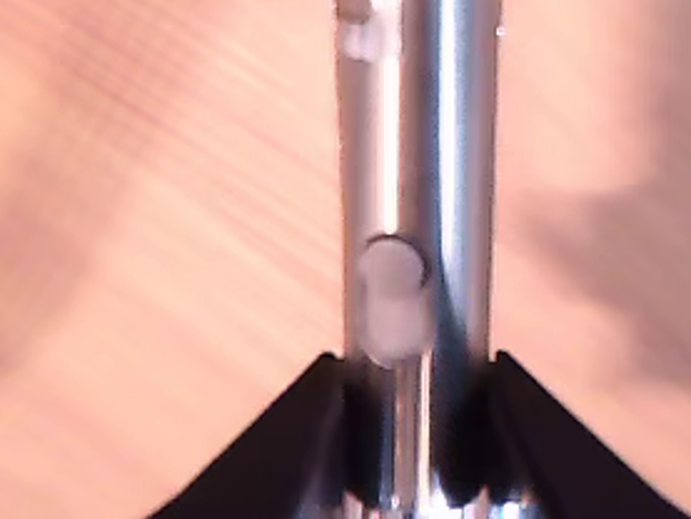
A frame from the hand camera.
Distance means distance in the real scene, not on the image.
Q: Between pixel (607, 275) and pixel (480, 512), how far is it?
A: 6.6 centimetres.
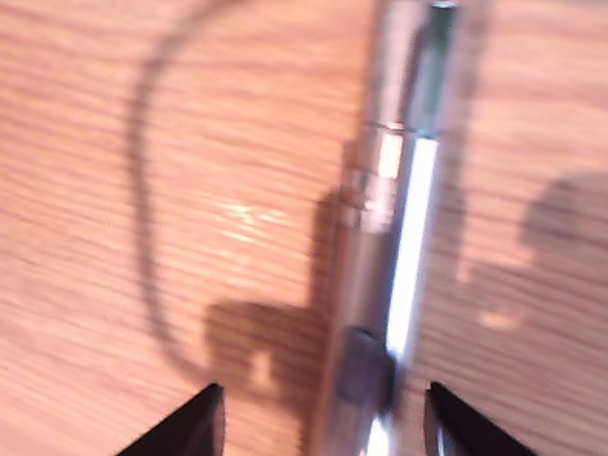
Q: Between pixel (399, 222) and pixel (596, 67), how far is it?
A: 4.4 centimetres.
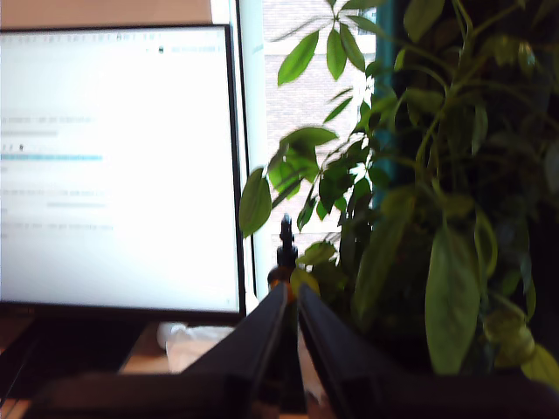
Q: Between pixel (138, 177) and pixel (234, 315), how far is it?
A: 18.9 centimetres.
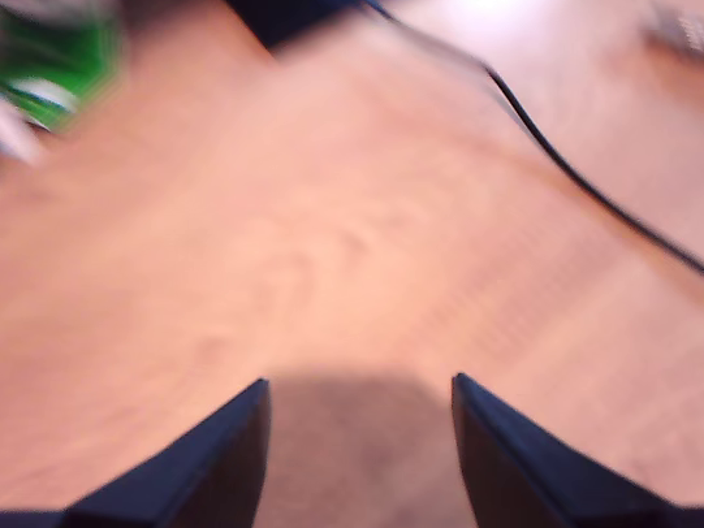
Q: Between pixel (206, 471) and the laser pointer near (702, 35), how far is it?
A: 39.0 centimetres.
